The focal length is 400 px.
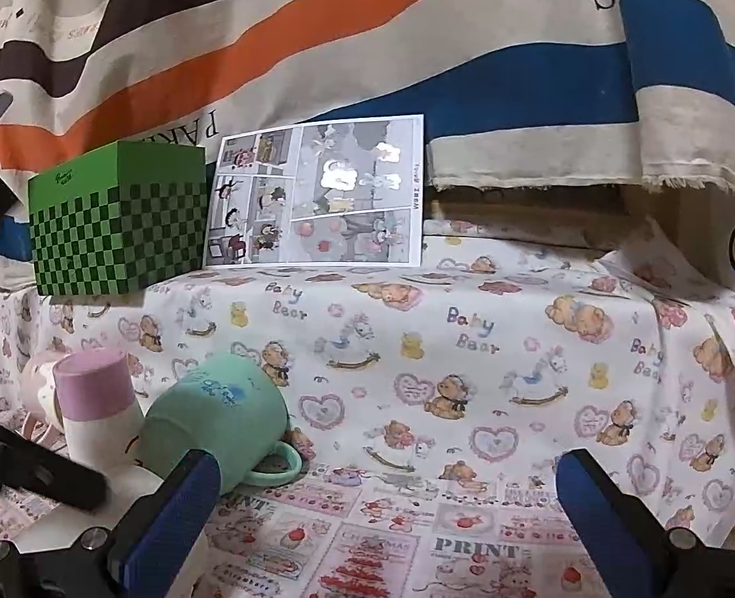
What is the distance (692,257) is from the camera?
0.289 meters

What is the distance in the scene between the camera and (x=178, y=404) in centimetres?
24.0

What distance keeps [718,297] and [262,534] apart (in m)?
0.394

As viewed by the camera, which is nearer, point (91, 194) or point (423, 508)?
point (423, 508)

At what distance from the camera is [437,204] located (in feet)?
1.215

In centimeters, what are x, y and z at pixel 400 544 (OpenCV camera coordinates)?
(1.9, 15.2, 21.5)

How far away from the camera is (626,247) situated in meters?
0.300

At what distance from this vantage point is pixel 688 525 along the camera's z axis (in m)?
0.229

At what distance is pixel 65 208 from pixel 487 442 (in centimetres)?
42.6

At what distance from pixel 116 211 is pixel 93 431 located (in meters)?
0.175

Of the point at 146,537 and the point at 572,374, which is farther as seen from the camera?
the point at 572,374

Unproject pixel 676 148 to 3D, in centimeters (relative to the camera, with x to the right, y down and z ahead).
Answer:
(15.4, -8.2, 14.9)

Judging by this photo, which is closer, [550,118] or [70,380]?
[70,380]

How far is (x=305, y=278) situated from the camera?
313 millimetres

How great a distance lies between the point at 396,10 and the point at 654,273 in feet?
1.133

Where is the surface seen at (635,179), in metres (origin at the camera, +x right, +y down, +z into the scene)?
(0.187, -0.089, 0.229)

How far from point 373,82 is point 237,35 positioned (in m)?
0.180

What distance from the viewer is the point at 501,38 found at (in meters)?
0.248

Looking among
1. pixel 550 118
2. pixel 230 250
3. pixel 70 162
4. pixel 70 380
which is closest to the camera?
pixel 70 380

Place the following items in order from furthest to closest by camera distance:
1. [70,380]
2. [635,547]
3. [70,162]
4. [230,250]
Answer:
[230,250] > [70,162] > [70,380] > [635,547]

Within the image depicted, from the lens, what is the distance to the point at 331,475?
0.295 meters

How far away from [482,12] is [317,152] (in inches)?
8.34

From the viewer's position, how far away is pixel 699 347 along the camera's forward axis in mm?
207
